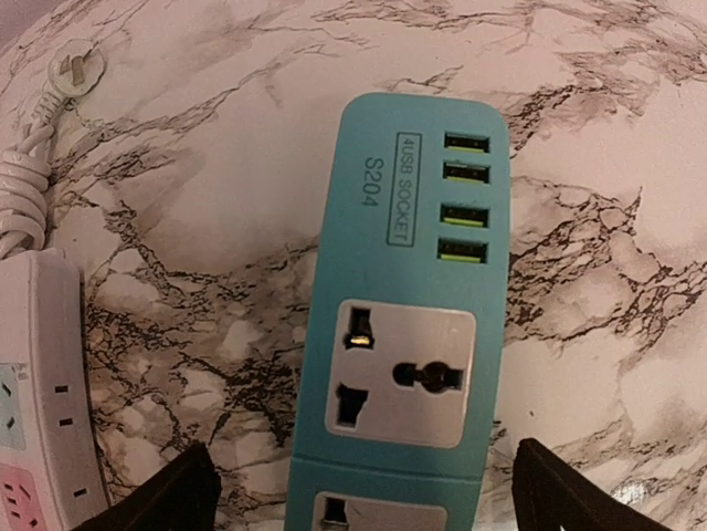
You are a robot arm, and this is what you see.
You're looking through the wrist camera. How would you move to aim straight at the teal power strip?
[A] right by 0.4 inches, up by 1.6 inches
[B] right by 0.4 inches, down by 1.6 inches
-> A
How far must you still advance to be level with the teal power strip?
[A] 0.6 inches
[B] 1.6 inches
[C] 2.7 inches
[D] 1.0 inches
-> A
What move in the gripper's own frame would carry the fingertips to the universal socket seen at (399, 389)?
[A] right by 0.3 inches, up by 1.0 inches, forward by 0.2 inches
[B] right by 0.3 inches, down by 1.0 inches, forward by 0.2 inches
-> A
